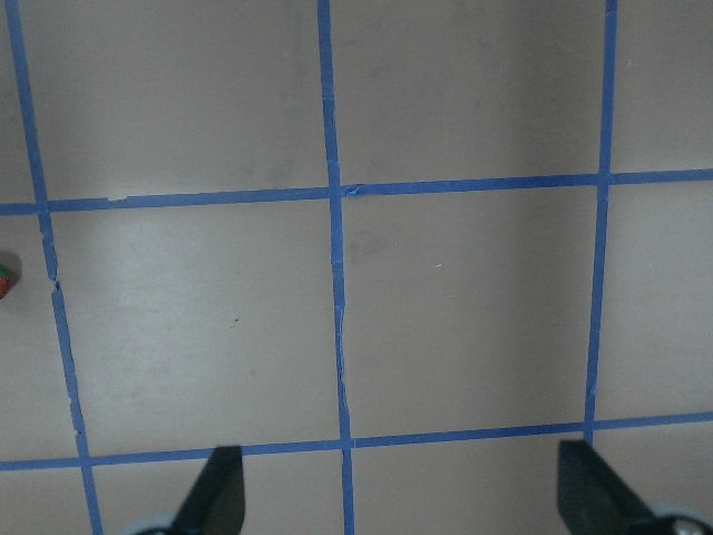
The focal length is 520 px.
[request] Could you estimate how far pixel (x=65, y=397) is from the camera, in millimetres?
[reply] Roughly 461 millimetres
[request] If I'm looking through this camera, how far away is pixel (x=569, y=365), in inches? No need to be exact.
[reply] Roughly 19 inches
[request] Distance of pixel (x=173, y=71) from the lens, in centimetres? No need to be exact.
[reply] Roughly 42 centimetres
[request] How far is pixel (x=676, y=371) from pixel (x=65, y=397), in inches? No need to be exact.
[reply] Roughly 22 inches
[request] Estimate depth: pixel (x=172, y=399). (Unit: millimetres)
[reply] Roughly 470 millimetres
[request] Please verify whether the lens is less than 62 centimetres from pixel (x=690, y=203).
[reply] Yep
